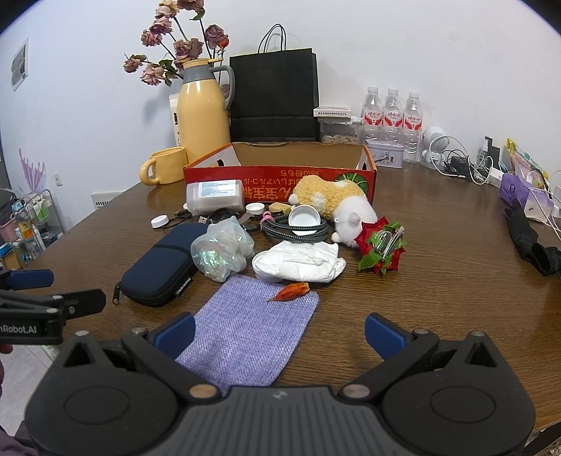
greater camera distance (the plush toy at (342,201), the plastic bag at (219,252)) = the plush toy
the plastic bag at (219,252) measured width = 6.3 centimeters
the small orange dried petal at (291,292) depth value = 23.8 centimeters
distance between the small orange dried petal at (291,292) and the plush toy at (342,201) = 15.6 centimeters
